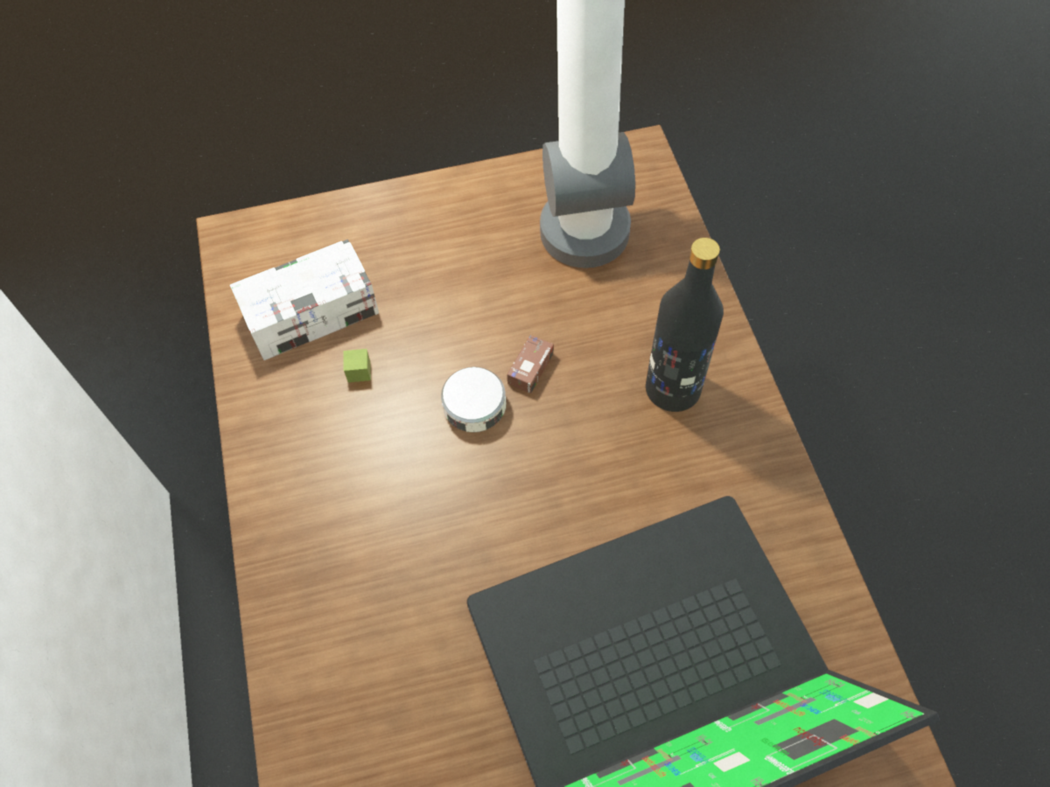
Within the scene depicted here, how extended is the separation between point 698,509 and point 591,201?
436 millimetres

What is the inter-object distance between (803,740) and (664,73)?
90.24 inches

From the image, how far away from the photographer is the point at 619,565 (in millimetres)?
1177

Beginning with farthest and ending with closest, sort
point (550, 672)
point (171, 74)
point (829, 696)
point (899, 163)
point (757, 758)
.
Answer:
1. point (171, 74)
2. point (899, 163)
3. point (550, 672)
4. point (829, 696)
5. point (757, 758)

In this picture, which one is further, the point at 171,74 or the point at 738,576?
the point at 171,74

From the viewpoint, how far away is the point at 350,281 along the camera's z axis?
1.323 metres

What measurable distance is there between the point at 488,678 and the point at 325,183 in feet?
6.056

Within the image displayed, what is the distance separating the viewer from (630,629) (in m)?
1.137

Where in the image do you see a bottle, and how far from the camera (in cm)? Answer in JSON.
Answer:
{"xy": [686, 333], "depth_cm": 113.2}

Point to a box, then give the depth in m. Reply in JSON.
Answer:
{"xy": [530, 364], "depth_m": 1.305}

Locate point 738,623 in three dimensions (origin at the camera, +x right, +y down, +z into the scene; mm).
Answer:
(251, 270, 1138)

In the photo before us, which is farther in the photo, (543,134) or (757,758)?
(543,134)

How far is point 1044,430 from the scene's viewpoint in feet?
7.347

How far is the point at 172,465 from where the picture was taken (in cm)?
223.2

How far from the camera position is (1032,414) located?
2.260 metres

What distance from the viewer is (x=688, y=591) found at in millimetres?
1159

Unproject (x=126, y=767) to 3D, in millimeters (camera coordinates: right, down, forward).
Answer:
(-651, 611, 1580)

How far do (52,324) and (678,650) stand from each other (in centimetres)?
195.1

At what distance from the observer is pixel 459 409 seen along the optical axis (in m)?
1.262
